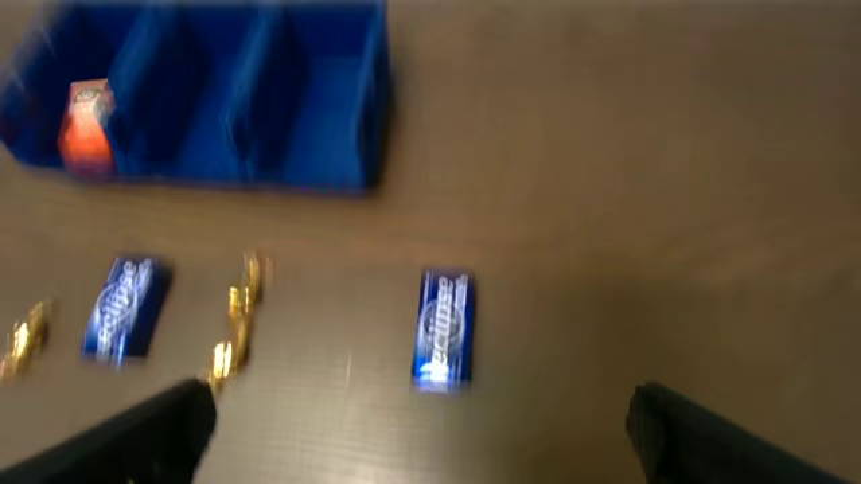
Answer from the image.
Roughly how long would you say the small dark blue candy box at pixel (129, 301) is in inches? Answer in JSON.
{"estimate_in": 3.1}
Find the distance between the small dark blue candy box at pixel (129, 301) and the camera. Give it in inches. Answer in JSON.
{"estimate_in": 12.7}
